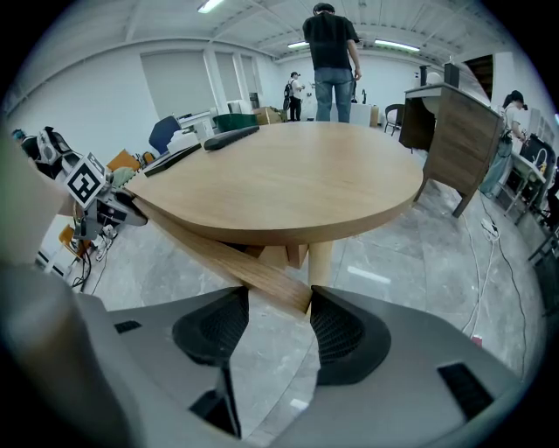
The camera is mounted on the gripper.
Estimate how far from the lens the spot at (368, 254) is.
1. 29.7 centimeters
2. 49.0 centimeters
2
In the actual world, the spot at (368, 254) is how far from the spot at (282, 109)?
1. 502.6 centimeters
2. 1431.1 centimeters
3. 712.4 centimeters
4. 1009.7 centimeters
1
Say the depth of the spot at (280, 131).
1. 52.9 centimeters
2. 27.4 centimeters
2
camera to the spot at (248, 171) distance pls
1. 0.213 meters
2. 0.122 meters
2
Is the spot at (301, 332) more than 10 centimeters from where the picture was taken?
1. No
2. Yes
2
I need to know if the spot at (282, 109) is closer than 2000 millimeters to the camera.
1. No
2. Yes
1
